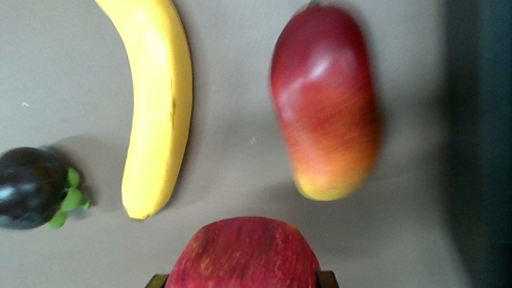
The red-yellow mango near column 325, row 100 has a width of 5.7 cm.
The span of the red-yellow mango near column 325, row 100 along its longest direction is 11.6 cm.
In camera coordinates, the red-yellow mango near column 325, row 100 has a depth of 19.9 cm.
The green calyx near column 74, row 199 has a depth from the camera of 28.9 cm.
